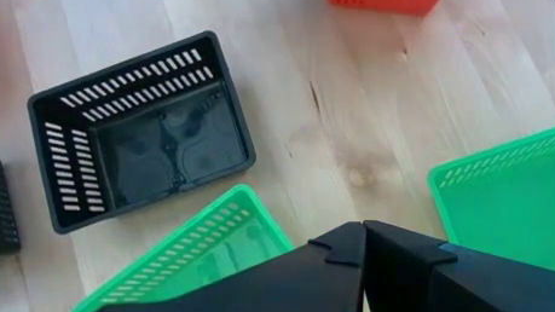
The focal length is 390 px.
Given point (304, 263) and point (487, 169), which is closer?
point (304, 263)

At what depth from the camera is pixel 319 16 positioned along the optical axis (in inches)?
13.01

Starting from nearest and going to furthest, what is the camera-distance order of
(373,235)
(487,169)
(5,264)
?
(373,235) → (487,169) → (5,264)

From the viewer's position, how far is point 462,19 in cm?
31.0

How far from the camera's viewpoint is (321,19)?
32.9cm

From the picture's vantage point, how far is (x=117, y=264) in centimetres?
33.3

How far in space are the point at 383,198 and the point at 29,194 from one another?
0.31m

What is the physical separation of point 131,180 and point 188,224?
0.388ft

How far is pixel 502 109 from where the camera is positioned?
28.8 centimetres

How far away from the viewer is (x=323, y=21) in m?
0.33

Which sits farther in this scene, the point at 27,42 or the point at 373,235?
the point at 27,42

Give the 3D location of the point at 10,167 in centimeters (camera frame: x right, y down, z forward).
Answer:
(-23.6, 1.1, 37.5)

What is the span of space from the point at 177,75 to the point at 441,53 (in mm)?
214

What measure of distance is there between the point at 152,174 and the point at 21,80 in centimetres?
15.8

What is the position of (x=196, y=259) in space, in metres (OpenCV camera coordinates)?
(-0.063, 0.083, 0.316)

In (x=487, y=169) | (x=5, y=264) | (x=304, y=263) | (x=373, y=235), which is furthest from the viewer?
(x=5, y=264)

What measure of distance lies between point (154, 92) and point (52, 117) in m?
0.08

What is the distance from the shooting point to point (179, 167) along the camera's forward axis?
1.127 ft

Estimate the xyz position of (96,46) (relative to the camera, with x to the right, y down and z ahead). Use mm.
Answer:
(-163, -99, 381)

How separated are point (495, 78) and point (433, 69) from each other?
4.9cm

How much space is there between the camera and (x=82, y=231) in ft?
1.15

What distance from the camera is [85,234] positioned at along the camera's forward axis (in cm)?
34.8
